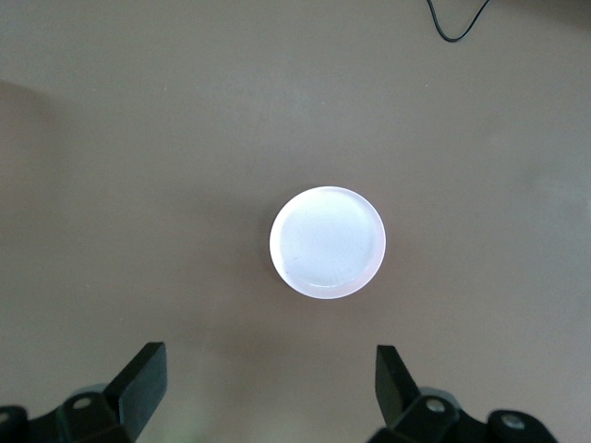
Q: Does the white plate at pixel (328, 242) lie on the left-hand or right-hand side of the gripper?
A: Relative to the end effector, the white plate at pixel (328, 242) falls on the right.
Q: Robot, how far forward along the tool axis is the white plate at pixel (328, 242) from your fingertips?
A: The forward distance from the fingertips along the gripper's pointing direction to the white plate at pixel (328, 242) is 422 mm.
